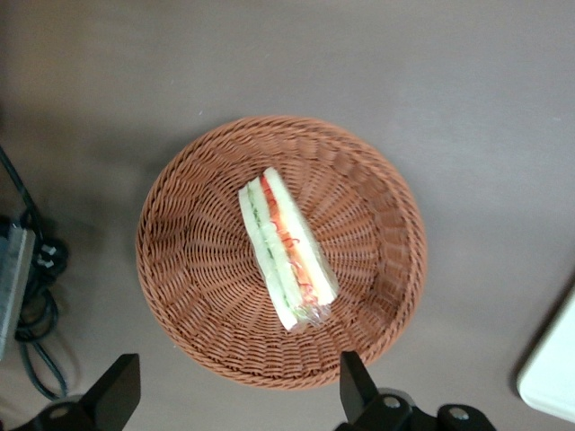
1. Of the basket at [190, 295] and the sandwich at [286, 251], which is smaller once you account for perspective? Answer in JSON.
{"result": "sandwich"}
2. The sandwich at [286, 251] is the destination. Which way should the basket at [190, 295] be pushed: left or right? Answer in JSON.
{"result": "right"}
